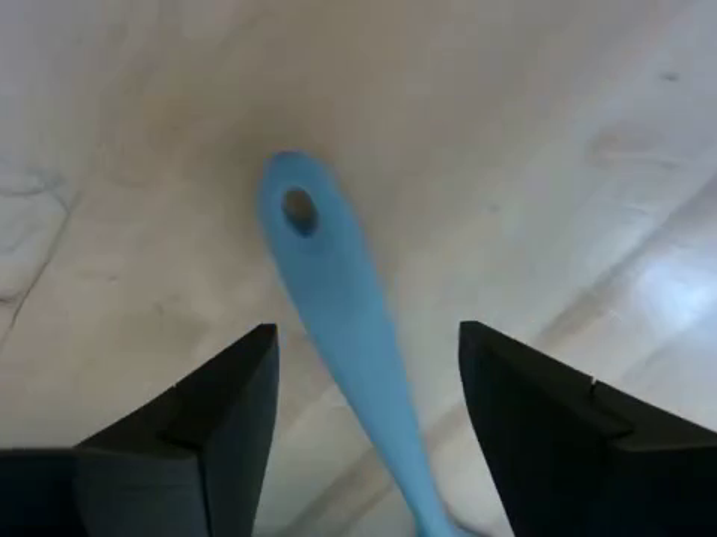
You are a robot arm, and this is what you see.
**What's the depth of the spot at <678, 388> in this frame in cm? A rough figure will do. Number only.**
18

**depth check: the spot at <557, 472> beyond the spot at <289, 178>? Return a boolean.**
False

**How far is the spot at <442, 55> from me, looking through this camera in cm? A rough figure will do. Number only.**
11

